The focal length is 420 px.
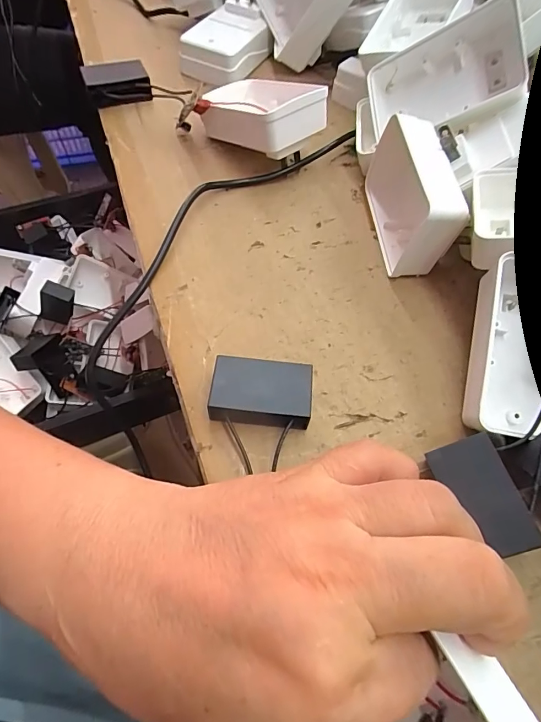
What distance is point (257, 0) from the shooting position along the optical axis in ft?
1.195

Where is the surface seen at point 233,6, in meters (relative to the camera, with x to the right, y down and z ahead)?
(-0.033, -0.313, 0.366)

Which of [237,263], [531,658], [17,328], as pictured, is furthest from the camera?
[17,328]

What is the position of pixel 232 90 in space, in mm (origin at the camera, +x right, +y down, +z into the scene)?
(-30, -209, 321)

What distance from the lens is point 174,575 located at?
0.374ft

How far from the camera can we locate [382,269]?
26.4 cm

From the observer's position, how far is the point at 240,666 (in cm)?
9.8

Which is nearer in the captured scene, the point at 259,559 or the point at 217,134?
the point at 259,559

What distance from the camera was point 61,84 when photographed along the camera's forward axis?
0.602 metres

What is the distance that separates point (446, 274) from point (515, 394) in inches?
3.53

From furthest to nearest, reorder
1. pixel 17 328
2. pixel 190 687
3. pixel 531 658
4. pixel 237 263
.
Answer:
pixel 17 328 → pixel 237 263 → pixel 531 658 → pixel 190 687

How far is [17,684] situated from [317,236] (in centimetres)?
37.1

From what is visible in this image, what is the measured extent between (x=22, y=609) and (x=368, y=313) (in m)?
0.208

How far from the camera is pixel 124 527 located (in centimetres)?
12.8

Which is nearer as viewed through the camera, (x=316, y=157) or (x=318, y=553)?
(x=318, y=553)

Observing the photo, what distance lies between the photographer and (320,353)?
0.763 ft

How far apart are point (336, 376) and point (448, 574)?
0.430ft

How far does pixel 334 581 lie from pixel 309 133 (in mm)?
273

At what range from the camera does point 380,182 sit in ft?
0.940

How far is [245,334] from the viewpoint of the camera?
0.773 feet

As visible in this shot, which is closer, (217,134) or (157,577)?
(157,577)

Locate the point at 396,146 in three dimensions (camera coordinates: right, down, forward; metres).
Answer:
(0.082, -0.139, 0.271)
